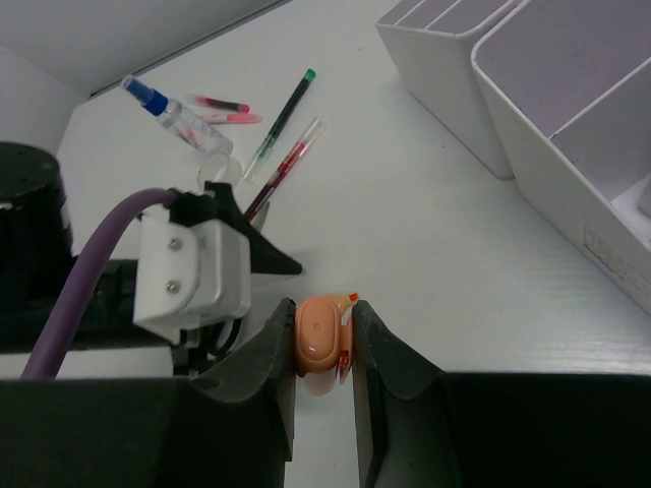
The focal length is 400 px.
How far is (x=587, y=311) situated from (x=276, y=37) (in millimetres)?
463

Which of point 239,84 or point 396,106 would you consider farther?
point 239,84

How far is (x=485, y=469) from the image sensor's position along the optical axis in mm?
35

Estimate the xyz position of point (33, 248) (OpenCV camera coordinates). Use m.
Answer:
(-0.140, 0.001, 0.186)

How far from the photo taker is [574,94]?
0.678 feet

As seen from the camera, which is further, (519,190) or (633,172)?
(519,190)

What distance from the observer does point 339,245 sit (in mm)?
343

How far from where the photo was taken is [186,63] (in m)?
0.61

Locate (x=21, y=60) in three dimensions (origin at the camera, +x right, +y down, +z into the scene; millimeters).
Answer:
(-624, -376, 800)

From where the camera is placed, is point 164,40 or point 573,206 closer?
point 573,206

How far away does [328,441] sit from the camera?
0.945 feet

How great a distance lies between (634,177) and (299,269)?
239 millimetres

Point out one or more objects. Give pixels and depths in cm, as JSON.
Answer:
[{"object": "black pen", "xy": [285, 116], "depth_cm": 43.1}]

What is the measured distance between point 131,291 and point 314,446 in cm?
17.1

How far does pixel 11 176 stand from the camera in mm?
172

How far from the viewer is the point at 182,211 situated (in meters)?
0.18

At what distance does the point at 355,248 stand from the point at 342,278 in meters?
0.03

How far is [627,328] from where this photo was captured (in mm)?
221
